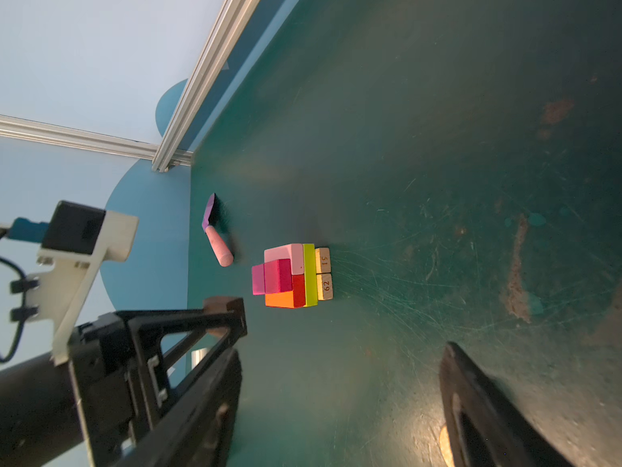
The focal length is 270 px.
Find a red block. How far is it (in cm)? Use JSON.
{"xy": [278, 282], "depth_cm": 26.5}
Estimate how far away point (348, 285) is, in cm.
27.4
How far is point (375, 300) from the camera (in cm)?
24.7
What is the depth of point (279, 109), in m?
0.416
